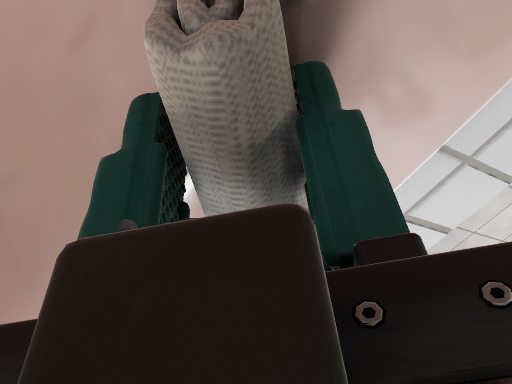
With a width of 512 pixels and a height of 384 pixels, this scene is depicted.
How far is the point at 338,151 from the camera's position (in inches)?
4.34

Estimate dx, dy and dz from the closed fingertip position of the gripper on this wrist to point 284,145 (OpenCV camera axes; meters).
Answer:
(0.014, 0.013, -0.030)

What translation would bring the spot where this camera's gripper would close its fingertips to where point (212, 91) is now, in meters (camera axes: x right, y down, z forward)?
(-0.003, 0.004, -0.055)

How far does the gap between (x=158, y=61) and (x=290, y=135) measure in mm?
41

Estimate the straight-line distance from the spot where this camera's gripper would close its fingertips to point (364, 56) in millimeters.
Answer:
52

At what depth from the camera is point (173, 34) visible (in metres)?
0.104

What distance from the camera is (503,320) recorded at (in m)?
0.064

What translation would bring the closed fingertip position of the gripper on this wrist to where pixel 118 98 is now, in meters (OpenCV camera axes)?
(-0.050, -0.014, 0.044)

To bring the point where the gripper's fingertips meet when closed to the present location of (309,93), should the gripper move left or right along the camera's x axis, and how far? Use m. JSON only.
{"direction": "right", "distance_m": 0.021}

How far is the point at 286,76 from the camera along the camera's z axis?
0.394 feet

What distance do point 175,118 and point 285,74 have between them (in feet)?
0.096

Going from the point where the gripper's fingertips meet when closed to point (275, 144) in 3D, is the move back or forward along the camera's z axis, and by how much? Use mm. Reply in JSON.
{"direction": "back", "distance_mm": 34}

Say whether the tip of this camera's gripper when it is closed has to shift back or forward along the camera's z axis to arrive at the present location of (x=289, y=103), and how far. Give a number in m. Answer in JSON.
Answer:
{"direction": "back", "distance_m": 0.031}

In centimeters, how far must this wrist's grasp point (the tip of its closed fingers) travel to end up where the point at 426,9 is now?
7.4

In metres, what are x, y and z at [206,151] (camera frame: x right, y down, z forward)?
(-0.012, -0.010, 0.116)

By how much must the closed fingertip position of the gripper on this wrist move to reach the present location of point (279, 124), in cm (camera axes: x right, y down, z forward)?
(1.2, 0.8, -3.5)

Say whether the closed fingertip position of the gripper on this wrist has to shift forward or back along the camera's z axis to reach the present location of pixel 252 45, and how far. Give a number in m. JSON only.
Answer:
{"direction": "back", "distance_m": 0.053}

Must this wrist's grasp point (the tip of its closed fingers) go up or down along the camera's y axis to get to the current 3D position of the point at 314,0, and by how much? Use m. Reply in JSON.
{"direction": "up", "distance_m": 0.034}

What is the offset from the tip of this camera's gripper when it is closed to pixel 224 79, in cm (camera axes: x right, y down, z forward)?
(0.0, 0.2, -5.6)

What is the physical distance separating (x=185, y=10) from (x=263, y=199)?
0.049 m
